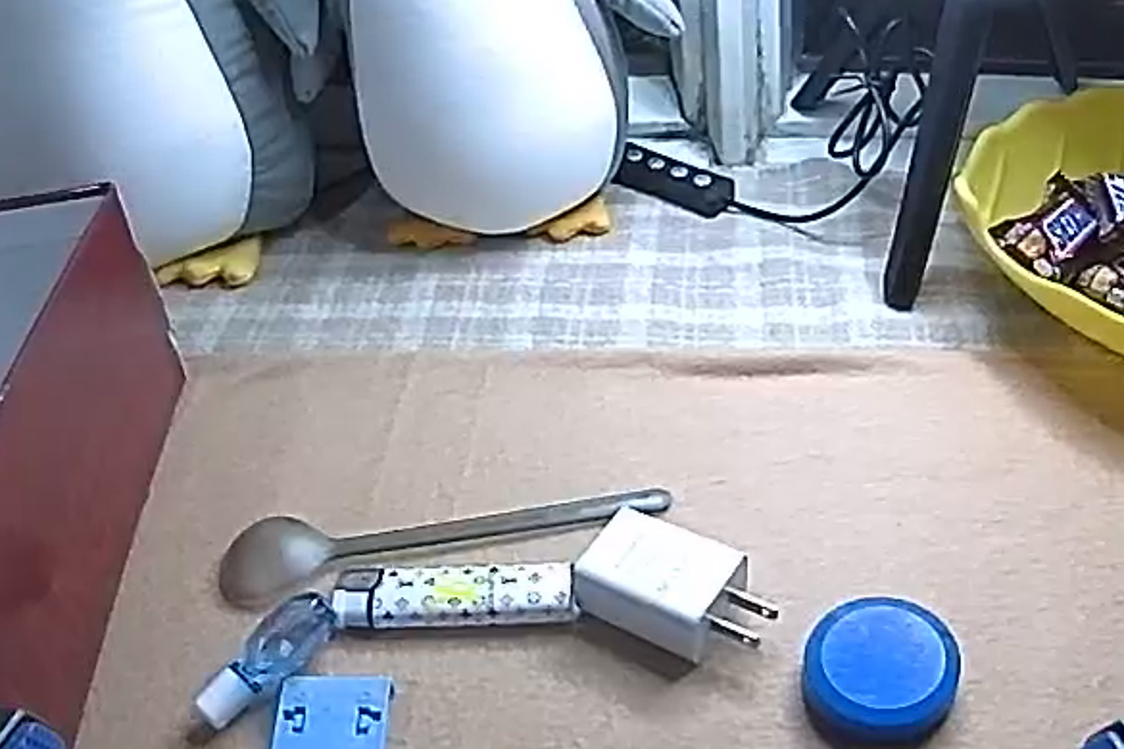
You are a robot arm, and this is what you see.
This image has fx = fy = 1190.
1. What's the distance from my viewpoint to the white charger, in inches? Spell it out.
fifteen inches
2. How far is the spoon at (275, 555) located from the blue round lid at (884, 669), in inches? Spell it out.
nine inches
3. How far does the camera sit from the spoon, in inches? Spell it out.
seventeen inches
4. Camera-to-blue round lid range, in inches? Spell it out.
fourteen inches
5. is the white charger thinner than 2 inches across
yes
